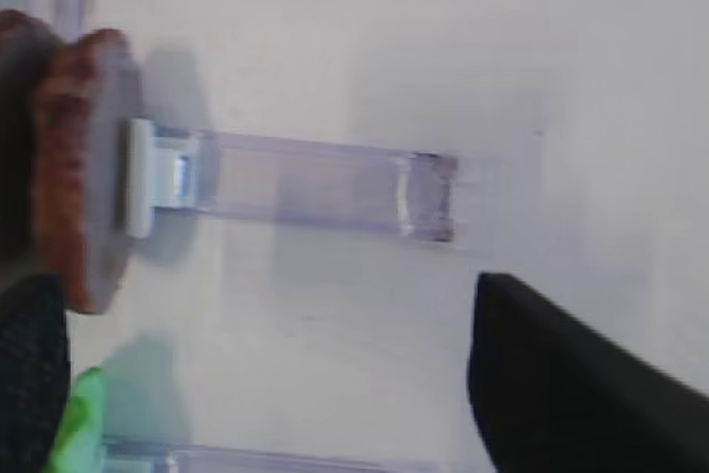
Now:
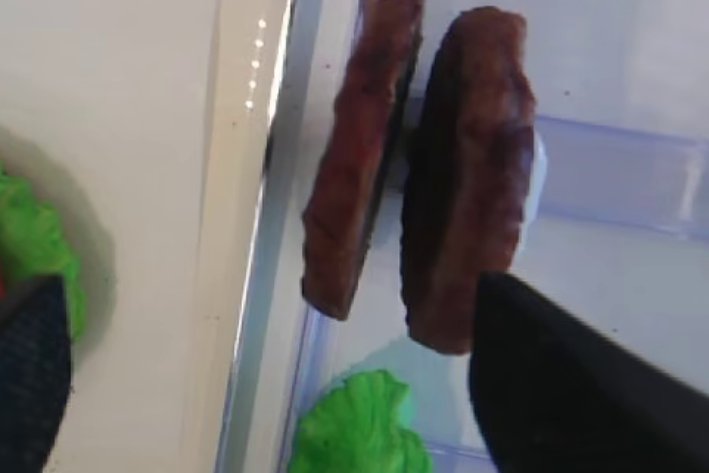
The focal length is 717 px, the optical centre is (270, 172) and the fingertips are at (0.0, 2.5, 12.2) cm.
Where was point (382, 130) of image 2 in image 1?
out of view
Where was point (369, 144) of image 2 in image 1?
out of view
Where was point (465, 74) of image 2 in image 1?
[52, 68]
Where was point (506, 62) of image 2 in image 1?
[80, 56]
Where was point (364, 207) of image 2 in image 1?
out of view
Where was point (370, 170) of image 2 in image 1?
out of view
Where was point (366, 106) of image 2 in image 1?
out of view
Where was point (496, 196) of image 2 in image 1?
[56, 152]
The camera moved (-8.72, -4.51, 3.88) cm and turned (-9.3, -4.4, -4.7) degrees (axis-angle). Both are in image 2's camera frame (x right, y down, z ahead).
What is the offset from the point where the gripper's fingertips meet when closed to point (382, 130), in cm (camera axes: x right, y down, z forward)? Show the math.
In image 1: out of view, so can't triangulate
Estimated depth ~ 15.5 cm
Right of the camera = (x - centre x) * depth / focal length = (382 - 270) * 15.5 / 717 = 2.4 cm
Down from the camera = (y - centre y) * depth / focal length = (130 - 172) * 15.5 / 717 = -0.9 cm
From the fingertips = (right, down, depth) - fingertips = (2.4, -0.9, 15.5) - (0.0, 2.5, 12.2) = (2.4, -3.4, 3.3) cm
Between the fingers? no
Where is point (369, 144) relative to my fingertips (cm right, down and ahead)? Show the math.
In image 1: out of view, so can't triangulate
Estimated depth ~ 15.4 cm
Right of the camera = (x - centre x) * depth / focal length = (369 - 270) * 15.4 / 717 = 2.1 cm
Down from the camera = (y - centre y) * depth / focal length = (144 - 172) * 15.4 / 717 = -0.6 cm
From the fingertips = (right, down, depth) - fingertips = (2.1, -0.6, 15.4) - (0.0, 2.5, 12.2) = (2.1, -3.1, 3.2) cm
Between the fingers? no
